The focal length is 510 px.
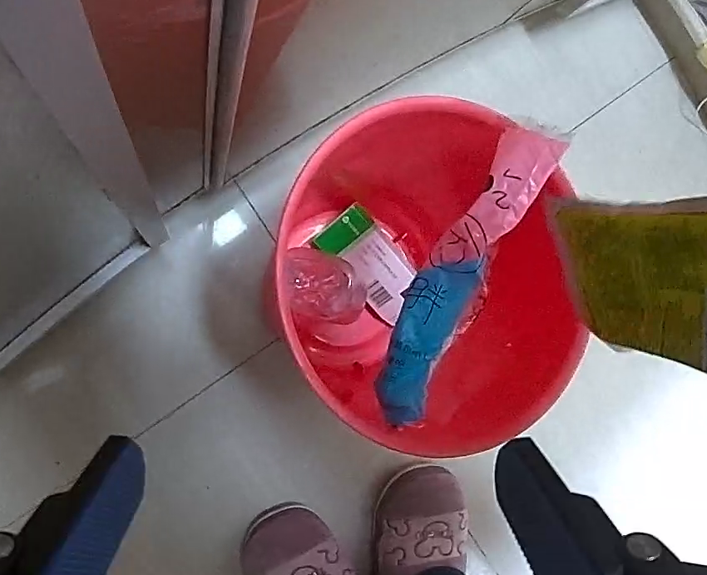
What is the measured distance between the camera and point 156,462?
43.7 centimetres

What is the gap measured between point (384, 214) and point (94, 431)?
13.13 inches

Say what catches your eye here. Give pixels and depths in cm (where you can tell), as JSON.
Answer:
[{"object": "clear plastic bottle", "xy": [320, 285]}, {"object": "red bucket", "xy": [507, 398], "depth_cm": 32.1}]

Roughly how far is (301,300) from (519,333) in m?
0.18

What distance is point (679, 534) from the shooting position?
636 mm

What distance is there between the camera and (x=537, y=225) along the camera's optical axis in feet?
1.08

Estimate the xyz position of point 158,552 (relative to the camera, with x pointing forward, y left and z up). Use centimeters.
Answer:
(43.1, 19.1, -26.6)

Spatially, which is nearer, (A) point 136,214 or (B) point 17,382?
(A) point 136,214

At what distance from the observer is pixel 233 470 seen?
0.46 metres

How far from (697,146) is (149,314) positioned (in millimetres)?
836

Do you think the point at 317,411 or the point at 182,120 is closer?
the point at 182,120

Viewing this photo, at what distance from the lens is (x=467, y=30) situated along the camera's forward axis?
0.46m

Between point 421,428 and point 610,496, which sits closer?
point 421,428

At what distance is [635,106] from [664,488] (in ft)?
1.85

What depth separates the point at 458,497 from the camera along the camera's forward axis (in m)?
0.49

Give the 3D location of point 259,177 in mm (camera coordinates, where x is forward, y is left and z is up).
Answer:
(474, 89, 106)

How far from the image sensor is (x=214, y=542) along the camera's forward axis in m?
0.45

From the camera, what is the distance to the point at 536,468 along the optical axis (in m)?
0.08
